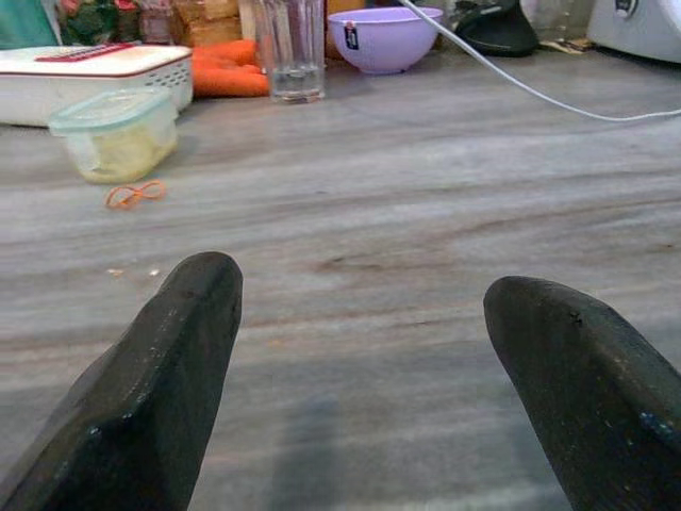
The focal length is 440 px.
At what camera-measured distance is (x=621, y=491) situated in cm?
6.1

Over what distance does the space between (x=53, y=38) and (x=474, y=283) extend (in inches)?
24.25

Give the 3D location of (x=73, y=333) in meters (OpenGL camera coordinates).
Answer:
(-0.110, -0.033, -0.174)

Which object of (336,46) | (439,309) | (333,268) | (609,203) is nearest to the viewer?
(439,309)

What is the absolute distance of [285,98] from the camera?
0.445 metres

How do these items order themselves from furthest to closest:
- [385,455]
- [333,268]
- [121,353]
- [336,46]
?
[336,46]
[333,268]
[385,455]
[121,353]

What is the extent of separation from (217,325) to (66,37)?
62.5 centimetres

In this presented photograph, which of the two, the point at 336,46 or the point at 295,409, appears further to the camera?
the point at 336,46

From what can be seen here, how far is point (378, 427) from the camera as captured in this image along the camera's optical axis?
132mm

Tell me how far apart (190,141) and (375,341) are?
27.9 cm

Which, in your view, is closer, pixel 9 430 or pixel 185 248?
pixel 9 430

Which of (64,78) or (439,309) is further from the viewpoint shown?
(64,78)

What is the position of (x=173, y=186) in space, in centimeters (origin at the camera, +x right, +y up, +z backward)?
(-11.4, 4.4, -28.9)

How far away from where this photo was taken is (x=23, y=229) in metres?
0.250

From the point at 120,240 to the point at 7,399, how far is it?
104 millimetres

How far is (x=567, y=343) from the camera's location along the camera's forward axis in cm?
7.3

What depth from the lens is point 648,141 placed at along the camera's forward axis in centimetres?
30.8

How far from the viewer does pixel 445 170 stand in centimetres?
28.4

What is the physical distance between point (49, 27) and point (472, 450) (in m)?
0.664

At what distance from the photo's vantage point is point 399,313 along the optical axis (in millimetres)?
174

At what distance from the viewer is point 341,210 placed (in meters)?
0.248

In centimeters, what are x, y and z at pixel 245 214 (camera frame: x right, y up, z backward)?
(-5.7, 2.2, -25.1)

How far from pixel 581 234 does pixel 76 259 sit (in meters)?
0.258
